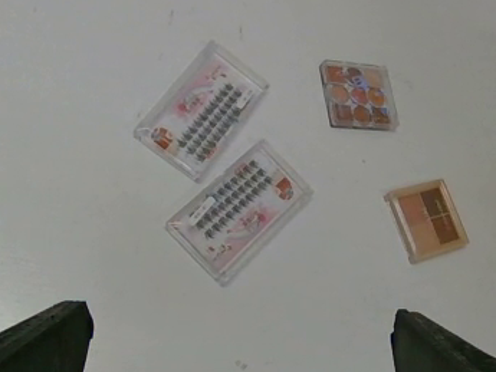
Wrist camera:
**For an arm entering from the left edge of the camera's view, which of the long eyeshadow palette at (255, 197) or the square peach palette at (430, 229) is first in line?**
the long eyeshadow palette

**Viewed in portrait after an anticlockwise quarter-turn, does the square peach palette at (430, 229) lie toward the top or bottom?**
top

